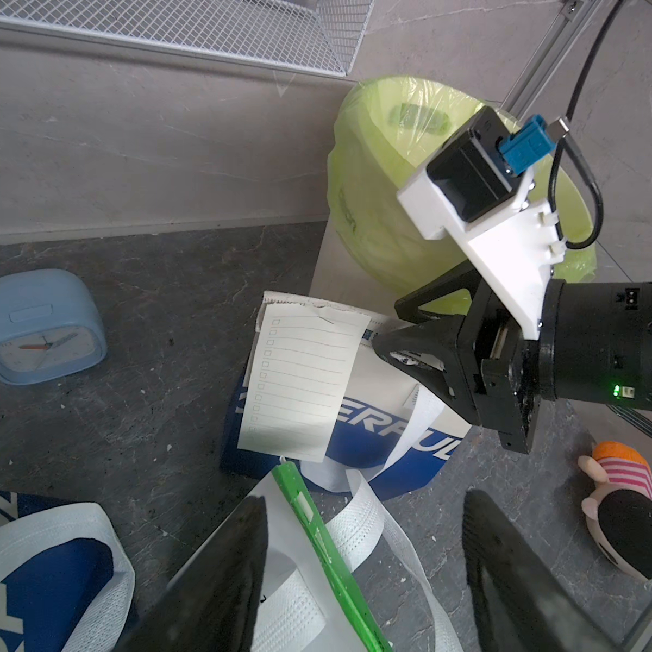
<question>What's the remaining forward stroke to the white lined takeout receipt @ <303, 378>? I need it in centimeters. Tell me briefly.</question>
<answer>15.9 cm forward.</answer>
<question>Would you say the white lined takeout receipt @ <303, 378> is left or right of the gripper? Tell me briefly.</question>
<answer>Going by the photo, left.</answer>
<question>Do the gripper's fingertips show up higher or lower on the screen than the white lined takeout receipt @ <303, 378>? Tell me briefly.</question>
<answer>In the image, the gripper's fingertips appear lower than the white lined takeout receipt @ <303, 378>.</answer>
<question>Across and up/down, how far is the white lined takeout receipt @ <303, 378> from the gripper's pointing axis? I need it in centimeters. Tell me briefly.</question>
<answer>Shift 4.5 cm left and 7.6 cm down.</answer>
